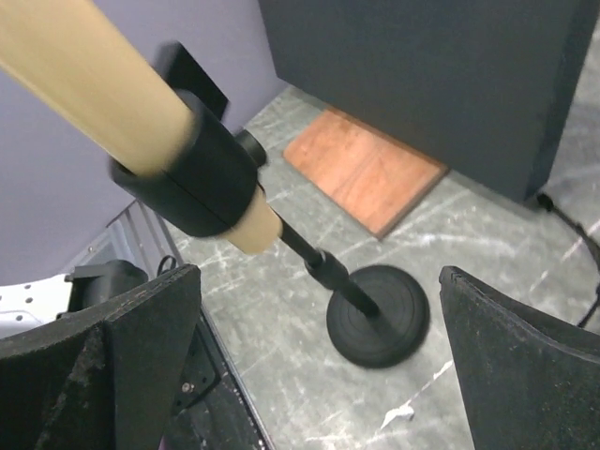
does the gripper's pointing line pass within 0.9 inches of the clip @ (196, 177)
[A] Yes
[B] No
[B]
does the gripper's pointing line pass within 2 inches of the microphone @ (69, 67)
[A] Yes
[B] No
[B]
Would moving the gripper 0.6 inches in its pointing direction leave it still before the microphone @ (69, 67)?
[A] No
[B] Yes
[B]
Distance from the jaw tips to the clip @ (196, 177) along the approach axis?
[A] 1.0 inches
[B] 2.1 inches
[A]
